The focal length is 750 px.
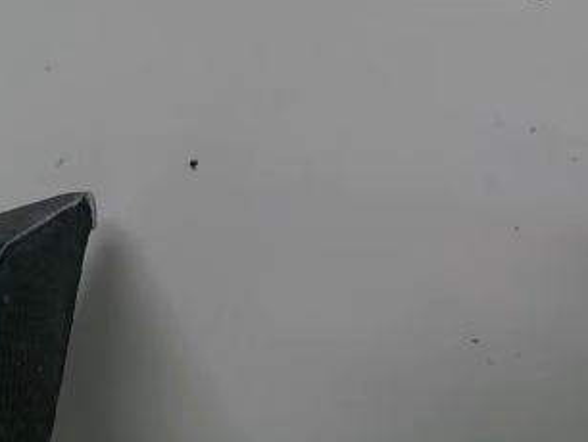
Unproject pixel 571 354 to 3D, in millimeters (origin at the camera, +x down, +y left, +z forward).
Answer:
(17, -36, 98)

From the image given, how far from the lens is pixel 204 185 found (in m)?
0.110

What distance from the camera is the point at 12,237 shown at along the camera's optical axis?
7.7cm

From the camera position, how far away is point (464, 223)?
0.106 metres

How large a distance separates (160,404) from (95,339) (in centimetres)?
1.3

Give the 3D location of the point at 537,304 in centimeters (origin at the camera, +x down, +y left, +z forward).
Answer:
(1.1, -3.2, 10.1)

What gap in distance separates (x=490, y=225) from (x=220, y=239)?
38mm

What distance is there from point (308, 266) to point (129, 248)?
2.5 centimetres

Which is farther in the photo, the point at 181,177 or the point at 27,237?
the point at 181,177

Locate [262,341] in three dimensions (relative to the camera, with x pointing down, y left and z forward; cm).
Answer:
(1.5, 0.4, 10.0)

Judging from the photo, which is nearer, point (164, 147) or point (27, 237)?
point (27, 237)

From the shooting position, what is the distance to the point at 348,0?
127 millimetres

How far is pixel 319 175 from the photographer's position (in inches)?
4.32

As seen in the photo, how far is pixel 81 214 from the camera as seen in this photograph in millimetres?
94

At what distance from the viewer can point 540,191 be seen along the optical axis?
0.108 m

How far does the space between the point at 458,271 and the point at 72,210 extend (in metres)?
0.051

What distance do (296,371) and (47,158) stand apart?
0.049 metres

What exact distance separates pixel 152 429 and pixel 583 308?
0.058m

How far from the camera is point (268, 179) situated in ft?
0.361

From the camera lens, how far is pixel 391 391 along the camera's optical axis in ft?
0.315
